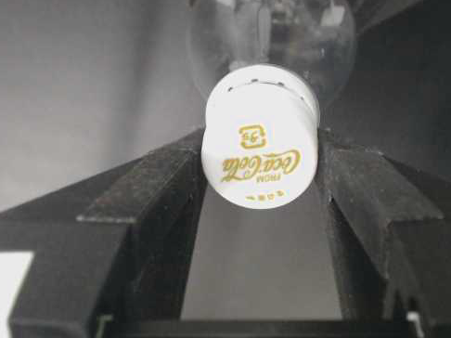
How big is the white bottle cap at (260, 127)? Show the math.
Physical span ≈ 3.7 cm
Edges: (257, 208), (263, 64)
Apparent span = √((263 - 257)² + (208 - 64)²) = 144 px
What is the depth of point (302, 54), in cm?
20.7
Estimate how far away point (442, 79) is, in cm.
34.9
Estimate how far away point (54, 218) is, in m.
0.090
